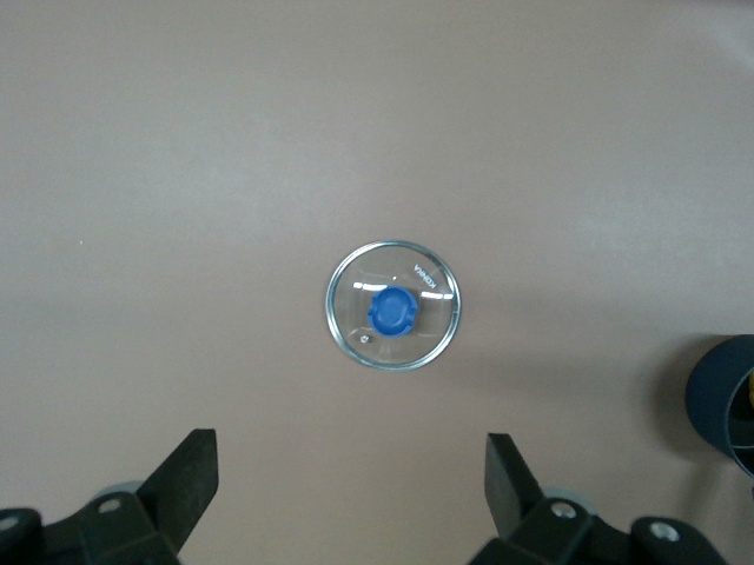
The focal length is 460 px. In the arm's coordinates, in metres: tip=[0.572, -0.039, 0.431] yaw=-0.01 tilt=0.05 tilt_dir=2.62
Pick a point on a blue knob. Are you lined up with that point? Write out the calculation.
Blue knob: pixel (394, 306)
Going straight down, the gripper lands at: (385, 320)
Offset right in the picture: about 0.010 m
Offset up in the picture: about 0.016 m
Picture right, in the arm's axes = (cos(yaw), sin(yaw)) = (cos(-0.01), sin(-0.01)) = (1.000, -0.010)
Picture up, in the arm's axes = (-sin(yaw), cos(yaw)) = (0.010, 1.000)
Move = offset right * picture right + offset up * picture up = 0.010 * (1.000, -0.010) + 0.016 * (0.010, 1.000) = (0.010, 0.016) m
New position = tip + move = (0.572, -0.039) + (0.010, 0.016) = (0.582, -0.023) m
Distance to move = sqrt(0.010^2 + 0.016^2) = 0.019 m
Lined up (within 0.02 m)? 0.019 < 0.02, so yes
